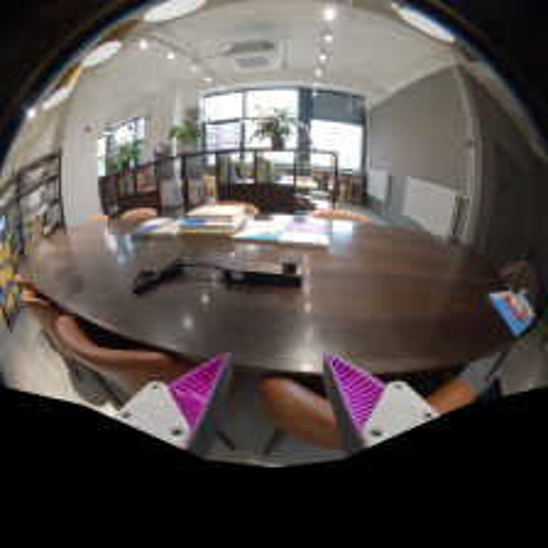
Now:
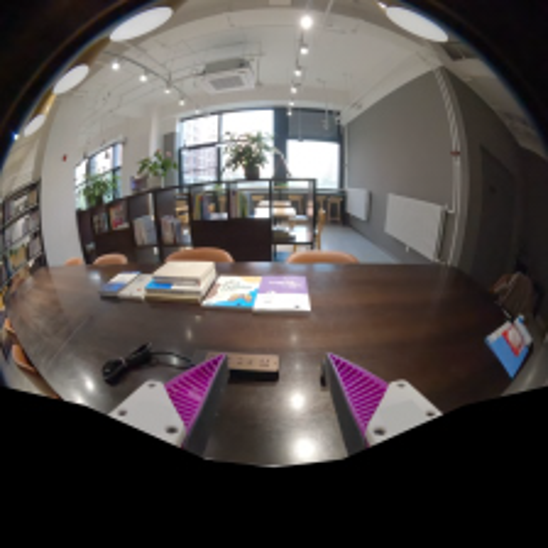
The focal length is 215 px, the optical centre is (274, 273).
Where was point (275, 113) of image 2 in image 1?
[299, 94]
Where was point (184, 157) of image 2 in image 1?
[208, 132]
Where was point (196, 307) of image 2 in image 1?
[227, 239]
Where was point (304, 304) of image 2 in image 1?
[324, 240]
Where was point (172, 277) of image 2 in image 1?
[206, 215]
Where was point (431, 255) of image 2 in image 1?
[445, 235]
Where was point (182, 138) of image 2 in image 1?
[206, 113]
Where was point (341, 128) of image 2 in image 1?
[365, 112]
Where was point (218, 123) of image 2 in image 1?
[243, 100]
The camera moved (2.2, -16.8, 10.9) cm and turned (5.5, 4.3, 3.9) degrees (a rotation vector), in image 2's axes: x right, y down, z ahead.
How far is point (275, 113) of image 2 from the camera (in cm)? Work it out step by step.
In image 1: (299, 94)
Lens distortion: too large to triangulate
Depth by eye ~ 513.3 cm
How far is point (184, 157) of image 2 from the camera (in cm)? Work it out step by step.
In image 1: (208, 132)
Lens distortion: too large to triangulate
Depth by eye ~ 584.9 cm
